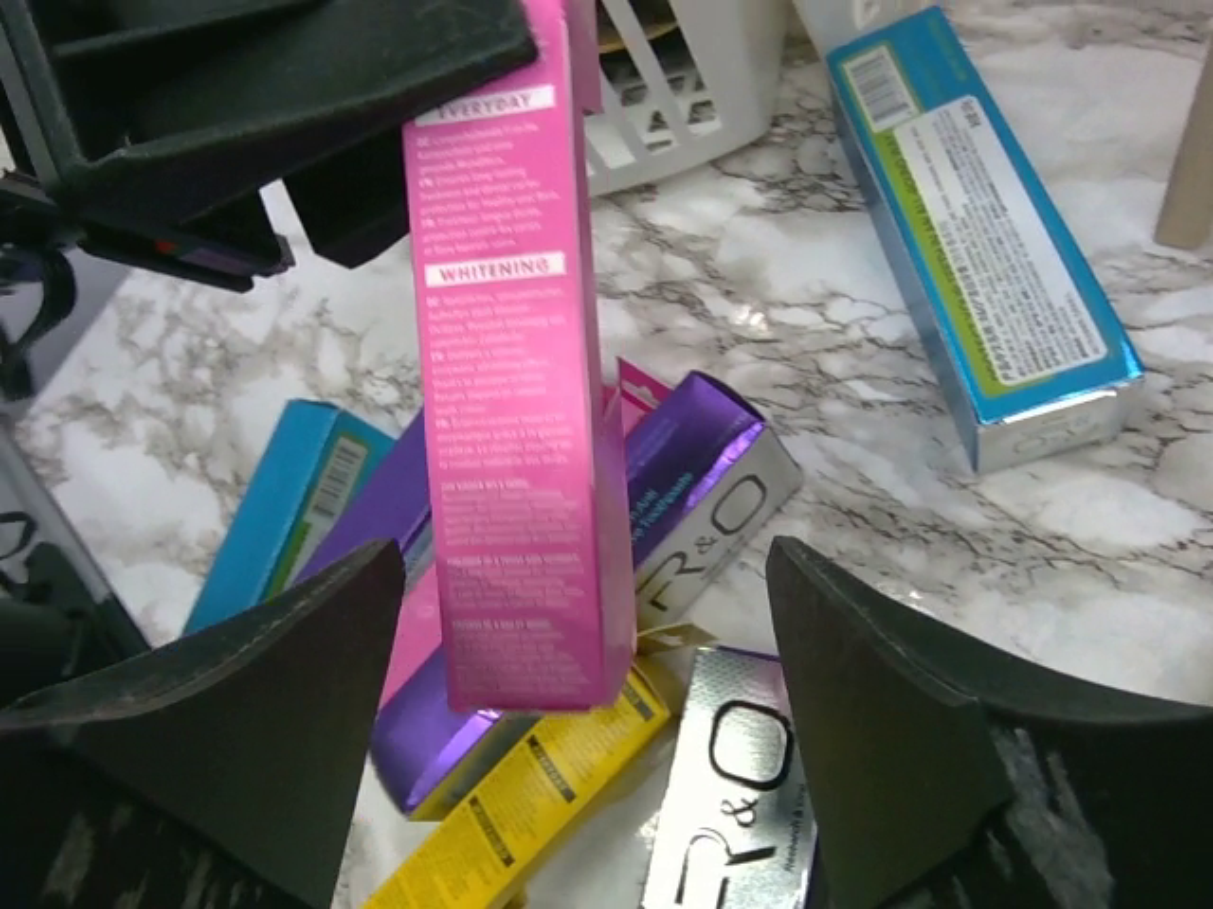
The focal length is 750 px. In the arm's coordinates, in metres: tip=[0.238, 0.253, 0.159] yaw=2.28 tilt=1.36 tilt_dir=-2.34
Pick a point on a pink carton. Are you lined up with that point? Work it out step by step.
Pink carton: pixel (524, 449)
Spot straight below the gripper: (581, 556)
Error right in the image ≈ 0.000 m
Error up in the image ≈ 0.013 m
Image right, in the arm's axes = (cos(yaw), sin(yaw)) = (cos(2.28), sin(2.28)) = (-0.651, 0.759)
Image up, in the arm's axes = (-sin(yaw), cos(yaw)) = (-0.759, -0.651)
Move = error right · image right + error up · image up = 0.000 · (-0.651, 0.759) + 0.013 · (-0.759, -0.651) = (-0.010, -0.008) m
Goal = tip + move = (0.238, 0.253) + (-0.010, -0.008) = (0.228, 0.245) m
Length of the move = √((-0.010)² + (-0.008)²) = 0.013 m
Lined up (within 0.02 m)? 0.013 < 0.02, so yes
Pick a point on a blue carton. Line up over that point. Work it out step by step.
Blue carton: pixel (1033, 358)
Spot straight below the gripper: (581, 556)
Error right in the image ≈ 0.104 m
Error up in the image ≈ 0.080 m
Image right, in the arm's axes = (cos(yaw), sin(yaw)) = (cos(2.28), sin(2.28)) = (-0.651, 0.759)
Image up, in the arm's axes = (-sin(yaw), cos(yaw)) = (-0.759, -0.651)
Move = error right · image right + error up · image up = 0.104 · (-0.651, 0.759) + 0.080 · (-0.759, -0.651) = (-0.128, 0.027) m
Goal = tip + move = (0.238, 0.253) + (-0.128, 0.027) = (0.110, 0.280) m
Length of the move = √((-0.128)² + 0.027²) = 0.131 m
Lined up before moving (within 0.02 m)? 0.131 ≥ 0.02, so no
